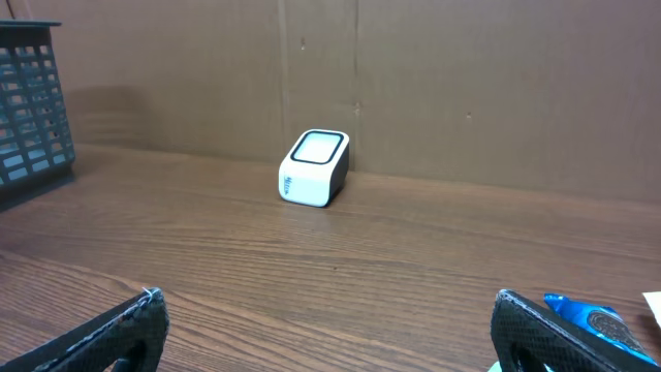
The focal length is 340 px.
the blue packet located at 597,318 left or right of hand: right
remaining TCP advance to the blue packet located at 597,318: 13.0 centimeters
